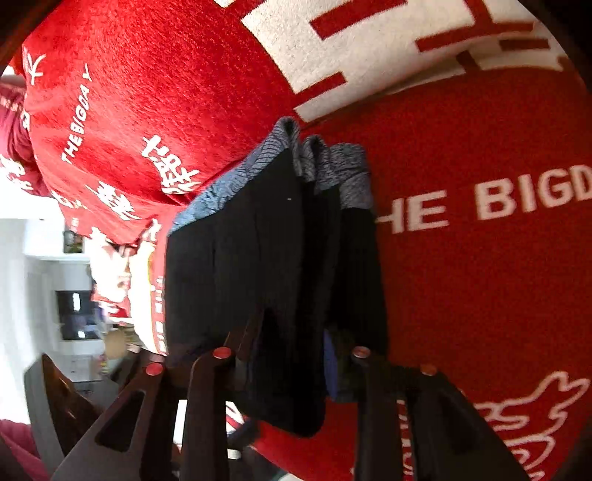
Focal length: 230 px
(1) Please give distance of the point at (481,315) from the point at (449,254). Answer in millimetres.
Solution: 44
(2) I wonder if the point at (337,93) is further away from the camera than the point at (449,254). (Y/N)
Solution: Y
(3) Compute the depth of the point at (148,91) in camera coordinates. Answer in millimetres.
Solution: 174
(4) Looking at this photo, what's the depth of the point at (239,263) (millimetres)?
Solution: 160
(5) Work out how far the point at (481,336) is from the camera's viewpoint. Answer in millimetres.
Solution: 93
